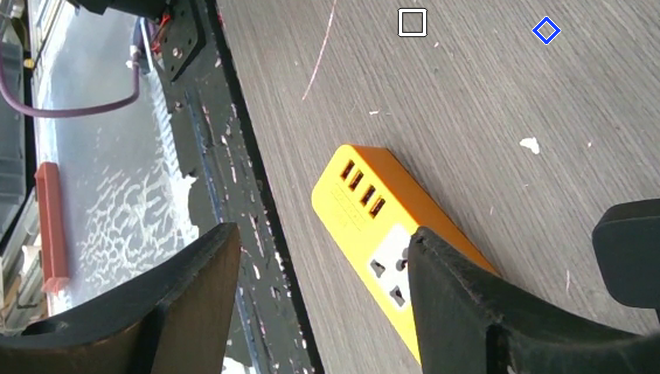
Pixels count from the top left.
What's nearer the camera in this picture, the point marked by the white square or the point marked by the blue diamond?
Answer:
point marked by the blue diamond
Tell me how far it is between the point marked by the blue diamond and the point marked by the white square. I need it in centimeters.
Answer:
8.4
